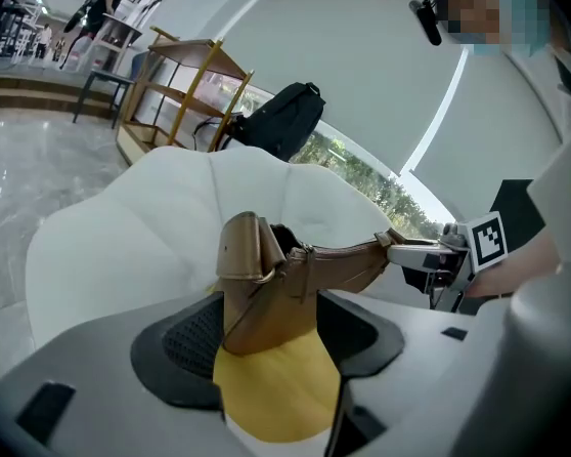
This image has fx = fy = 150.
<question>Along the viewing direction, how far away is the black backpack? Round it. Write numbers in words.</question>
<answer>sixty-seven centimetres</answer>
<question>Where in the image can you see a wooden shelf?</question>
<answer>(x=181, y=95)</answer>
